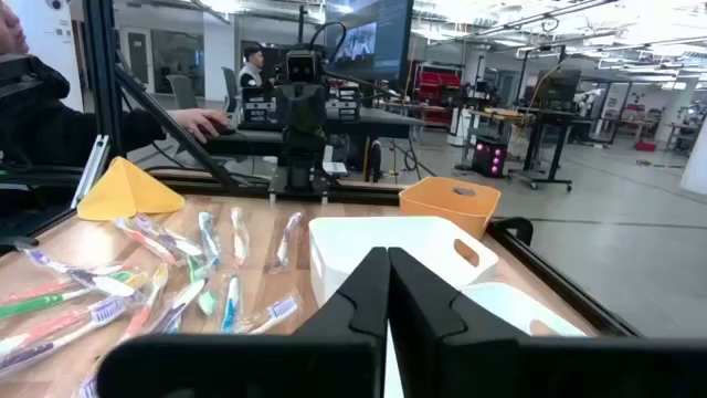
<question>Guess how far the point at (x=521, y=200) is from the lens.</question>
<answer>~4.10 m</answer>
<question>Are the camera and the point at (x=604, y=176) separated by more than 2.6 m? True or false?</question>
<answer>true</answer>
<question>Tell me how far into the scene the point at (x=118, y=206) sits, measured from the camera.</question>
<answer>~0.58 m</answer>
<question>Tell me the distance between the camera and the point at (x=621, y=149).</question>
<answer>~5.72 m</answer>
